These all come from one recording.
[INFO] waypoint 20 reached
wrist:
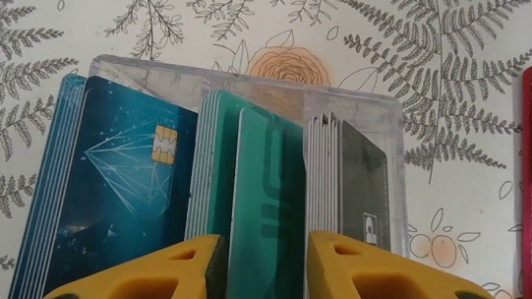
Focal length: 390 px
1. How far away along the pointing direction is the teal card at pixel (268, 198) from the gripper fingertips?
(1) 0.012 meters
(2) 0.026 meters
(2) 0.026 meters
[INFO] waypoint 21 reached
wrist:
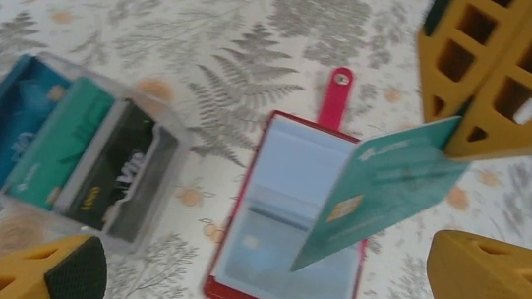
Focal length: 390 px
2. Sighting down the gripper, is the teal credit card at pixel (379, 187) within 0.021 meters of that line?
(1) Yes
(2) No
(2) No
